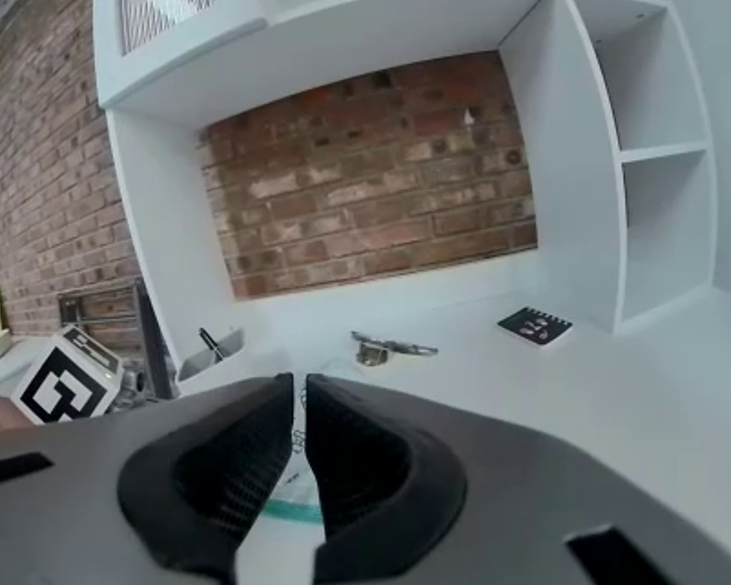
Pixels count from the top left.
<question>Given the spot at [277, 13] and the spot at [420, 319], return the one farther from the camera.</question>
<answer>spot at [420, 319]</answer>
<question>Give me the range from the camera to the spot at [287, 86]. Use cm. Number only.</question>
<answer>41.9</answer>
<question>Guess how far the spot at [318, 334] is from the lens. Use cm. Number only.</question>
<answer>58.6</answer>
